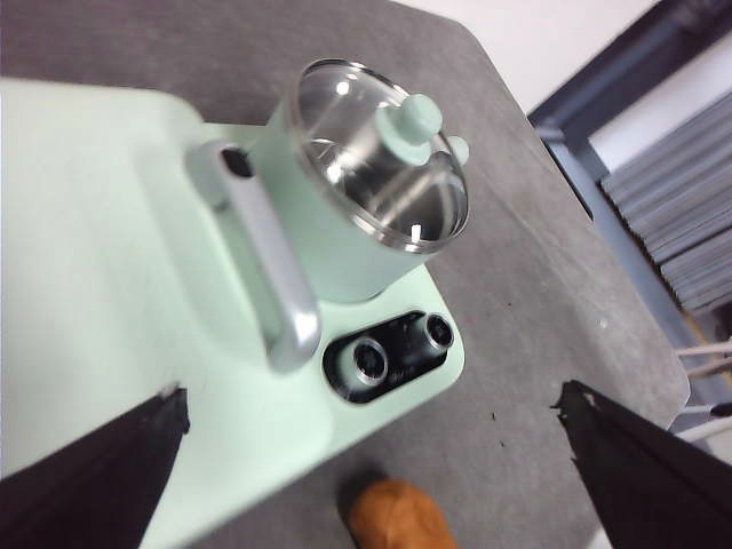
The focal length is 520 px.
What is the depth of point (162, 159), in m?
0.320
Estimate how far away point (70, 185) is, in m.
0.276
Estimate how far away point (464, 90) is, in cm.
87.2
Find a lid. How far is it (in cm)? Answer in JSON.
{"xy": [372, 143], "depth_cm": 36.5}
